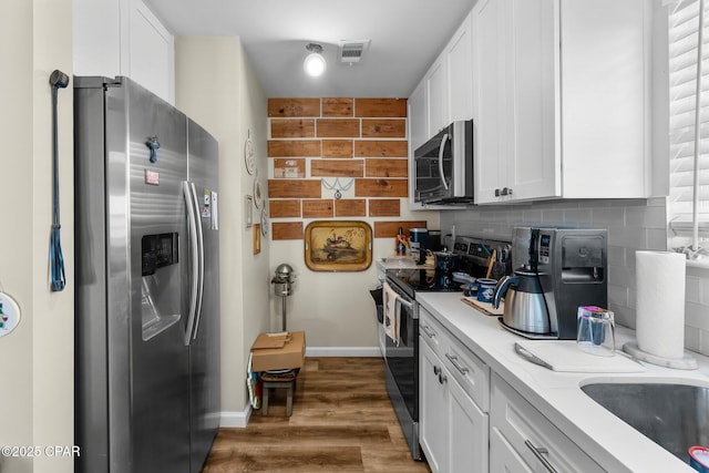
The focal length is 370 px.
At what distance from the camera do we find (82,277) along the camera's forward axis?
1.21 m

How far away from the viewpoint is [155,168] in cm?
143

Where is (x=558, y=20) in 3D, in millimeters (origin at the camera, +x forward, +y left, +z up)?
(1294, -715, 756)

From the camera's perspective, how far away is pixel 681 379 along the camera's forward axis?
0.96 metres

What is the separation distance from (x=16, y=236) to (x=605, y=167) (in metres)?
1.83

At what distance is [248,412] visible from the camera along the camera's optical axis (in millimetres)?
2482

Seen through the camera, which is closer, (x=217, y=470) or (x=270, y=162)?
(x=217, y=470)

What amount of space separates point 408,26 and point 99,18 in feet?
5.29

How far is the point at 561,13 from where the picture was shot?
4.24 feet

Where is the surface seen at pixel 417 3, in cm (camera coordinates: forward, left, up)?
(203, -34, 128)

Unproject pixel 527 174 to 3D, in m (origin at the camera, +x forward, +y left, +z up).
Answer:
(1.50, -0.70, 0.25)

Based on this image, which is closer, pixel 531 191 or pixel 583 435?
pixel 583 435

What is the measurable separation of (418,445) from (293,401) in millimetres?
1025

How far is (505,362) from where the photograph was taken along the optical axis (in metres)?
1.07

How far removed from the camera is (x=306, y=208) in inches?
140

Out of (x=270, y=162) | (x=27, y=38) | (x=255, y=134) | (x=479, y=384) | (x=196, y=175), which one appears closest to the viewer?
(x=27, y=38)

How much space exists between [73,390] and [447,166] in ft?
6.38

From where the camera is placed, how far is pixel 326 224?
3.60 metres

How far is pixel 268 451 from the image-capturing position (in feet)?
7.09

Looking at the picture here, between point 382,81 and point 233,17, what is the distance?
1375 millimetres

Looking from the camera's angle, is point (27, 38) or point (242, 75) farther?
point (242, 75)

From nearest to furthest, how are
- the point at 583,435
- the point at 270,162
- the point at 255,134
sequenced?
the point at 583,435
the point at 255,134
the point at 270,162

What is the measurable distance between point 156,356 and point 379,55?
234 cm
